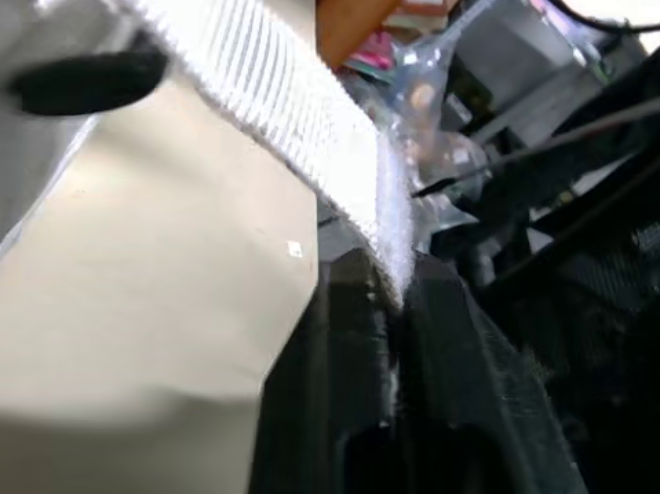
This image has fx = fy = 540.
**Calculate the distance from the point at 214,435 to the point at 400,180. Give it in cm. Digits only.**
7.1

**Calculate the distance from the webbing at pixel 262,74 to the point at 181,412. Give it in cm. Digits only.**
7.8

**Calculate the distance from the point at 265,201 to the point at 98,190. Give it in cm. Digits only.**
5.2

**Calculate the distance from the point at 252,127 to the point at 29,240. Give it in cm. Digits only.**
7.1

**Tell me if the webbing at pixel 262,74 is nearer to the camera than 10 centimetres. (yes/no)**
yes

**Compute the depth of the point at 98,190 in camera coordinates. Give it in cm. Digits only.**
12.6

